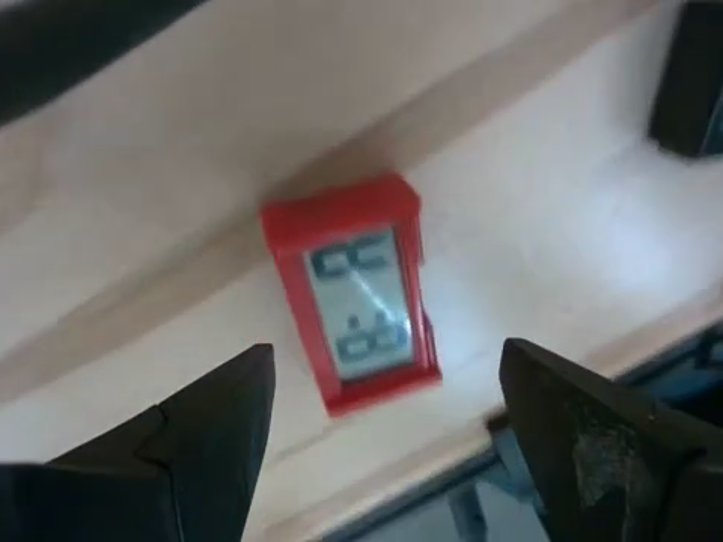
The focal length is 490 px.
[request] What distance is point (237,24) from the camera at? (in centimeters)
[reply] Roughly 9.6 cm from the viewpoint.
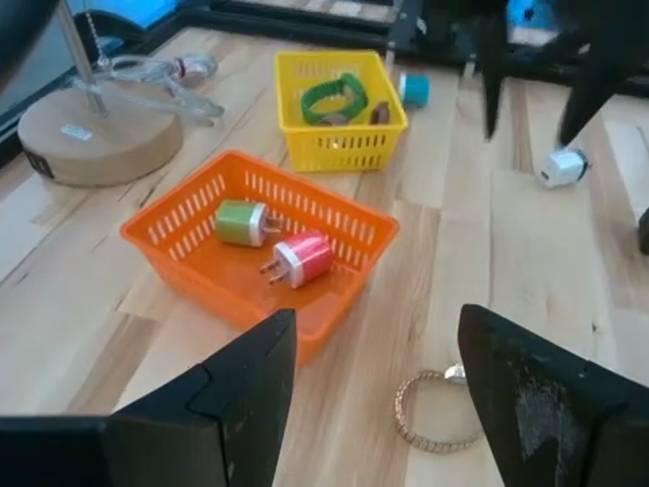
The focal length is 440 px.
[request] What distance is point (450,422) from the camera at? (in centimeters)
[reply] Roughly 26.1 cm from the viewpoint.
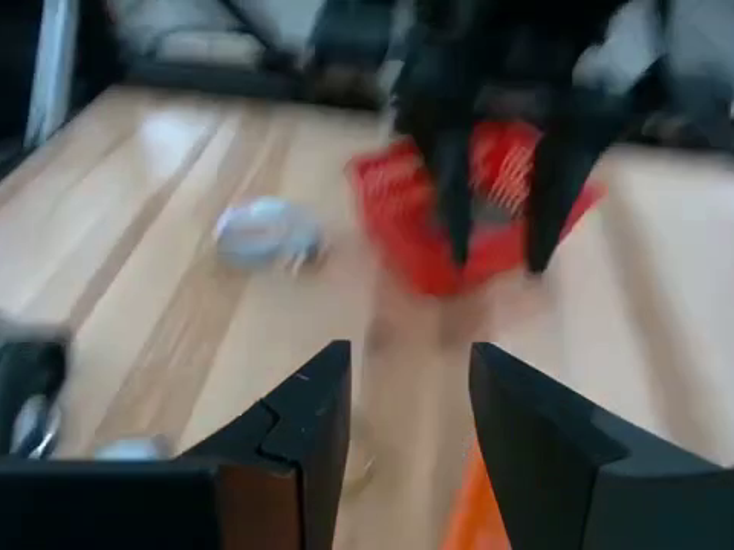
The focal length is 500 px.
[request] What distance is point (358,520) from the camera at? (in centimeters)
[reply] Roughly 23.6 cm from the viewpoint.
